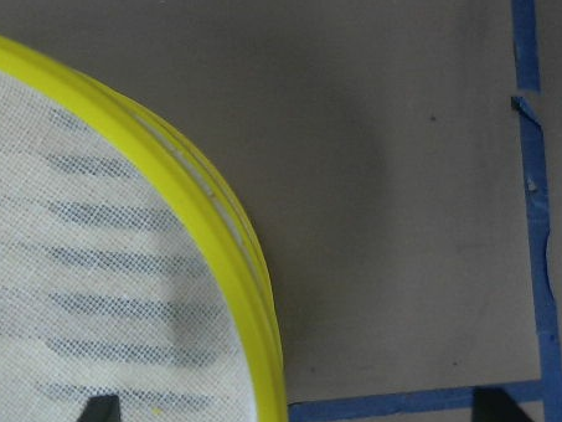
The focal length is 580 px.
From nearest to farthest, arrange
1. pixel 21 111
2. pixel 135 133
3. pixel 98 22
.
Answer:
pixel 135 133
pixel 21 111
pixel 98 22

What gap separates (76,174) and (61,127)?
0.01 meters

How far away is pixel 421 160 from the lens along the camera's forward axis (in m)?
0.26

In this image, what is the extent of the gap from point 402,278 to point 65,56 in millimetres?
179

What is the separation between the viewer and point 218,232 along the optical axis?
143 mm

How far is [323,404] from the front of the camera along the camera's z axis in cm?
26.6

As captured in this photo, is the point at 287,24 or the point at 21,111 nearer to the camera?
the point at 21,111

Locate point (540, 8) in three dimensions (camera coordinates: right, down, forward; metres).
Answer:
(0.112, -0.088, 0.253)

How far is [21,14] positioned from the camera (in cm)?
24.4

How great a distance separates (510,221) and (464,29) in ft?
0.28

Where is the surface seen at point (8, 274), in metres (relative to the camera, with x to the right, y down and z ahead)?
(-0.082, 0.019, 0.170)

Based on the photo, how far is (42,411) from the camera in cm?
17.5

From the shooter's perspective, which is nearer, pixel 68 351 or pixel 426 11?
pixel 68 351

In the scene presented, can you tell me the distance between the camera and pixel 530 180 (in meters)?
0.26

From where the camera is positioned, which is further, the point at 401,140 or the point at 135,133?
the point at 401,140

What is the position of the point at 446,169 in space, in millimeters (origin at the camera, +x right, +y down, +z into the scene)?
(72, -18, 258)

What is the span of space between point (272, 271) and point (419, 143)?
8.6 centimetres

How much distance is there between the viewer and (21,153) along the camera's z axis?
0.16 m

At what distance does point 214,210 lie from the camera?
0.14 meters

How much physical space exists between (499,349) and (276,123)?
0.14 m

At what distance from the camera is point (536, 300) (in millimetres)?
265

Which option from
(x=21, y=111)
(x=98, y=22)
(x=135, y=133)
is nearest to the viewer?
(x=135, y=133)

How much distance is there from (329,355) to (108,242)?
133mm
